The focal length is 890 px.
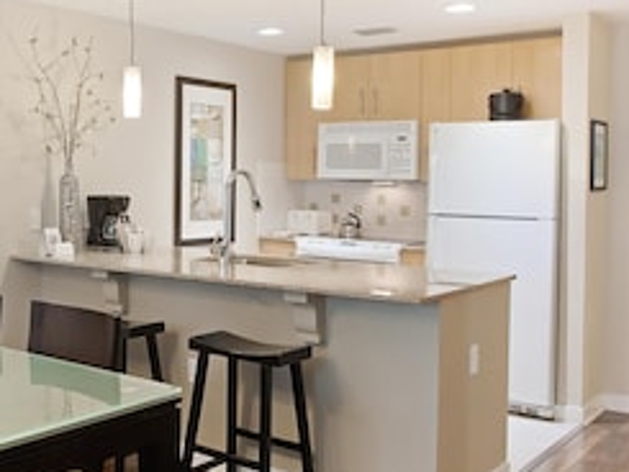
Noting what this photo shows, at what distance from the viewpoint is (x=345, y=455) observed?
3633 millimetres

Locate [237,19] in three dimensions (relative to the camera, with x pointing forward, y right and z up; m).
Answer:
(4.97, -0.44, 1.22)

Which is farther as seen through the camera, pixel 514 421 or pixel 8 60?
pixel 514 421

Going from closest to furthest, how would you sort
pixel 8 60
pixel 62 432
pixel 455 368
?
pixel 62 432 < pixel 455 368 < pixel 8 60

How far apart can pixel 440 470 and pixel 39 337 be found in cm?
158

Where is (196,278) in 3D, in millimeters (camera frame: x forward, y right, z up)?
(3717, -503, -178)

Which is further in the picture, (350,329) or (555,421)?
(555,421)

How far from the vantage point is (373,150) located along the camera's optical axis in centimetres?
601

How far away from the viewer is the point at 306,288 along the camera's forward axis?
3464 mm

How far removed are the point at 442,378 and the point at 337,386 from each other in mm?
420

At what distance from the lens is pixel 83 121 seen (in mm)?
4741

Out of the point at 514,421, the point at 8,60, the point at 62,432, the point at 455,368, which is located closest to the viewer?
the point at 62,432

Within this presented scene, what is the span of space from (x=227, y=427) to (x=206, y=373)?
25 centimetres

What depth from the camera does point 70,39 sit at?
4.62m

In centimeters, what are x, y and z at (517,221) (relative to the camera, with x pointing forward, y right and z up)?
(525, 107, 8)

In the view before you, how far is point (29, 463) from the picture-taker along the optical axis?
6.29ft

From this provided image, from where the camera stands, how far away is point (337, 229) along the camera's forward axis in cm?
647

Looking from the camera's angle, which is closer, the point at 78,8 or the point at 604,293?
the point at 78,8

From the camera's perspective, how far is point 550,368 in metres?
5.22

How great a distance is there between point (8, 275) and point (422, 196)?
2.98 m

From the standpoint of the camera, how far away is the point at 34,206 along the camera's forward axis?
4.49 metres

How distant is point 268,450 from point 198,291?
884mm

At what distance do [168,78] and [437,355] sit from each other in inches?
107
